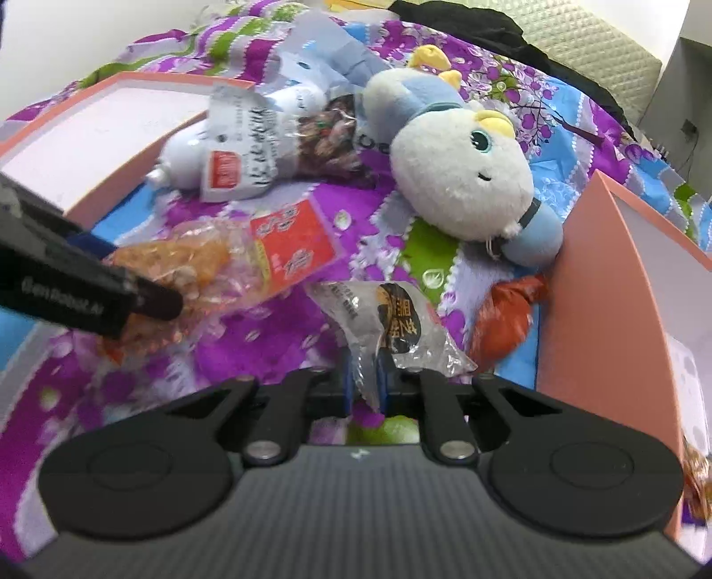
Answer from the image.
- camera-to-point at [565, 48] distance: 113.9 cm
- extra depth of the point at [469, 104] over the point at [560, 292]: 8.7 cm
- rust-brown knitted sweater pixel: not visible
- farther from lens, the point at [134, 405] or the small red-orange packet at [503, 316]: the small red-orange packet at [503, 316]
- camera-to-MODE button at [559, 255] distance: not in the image
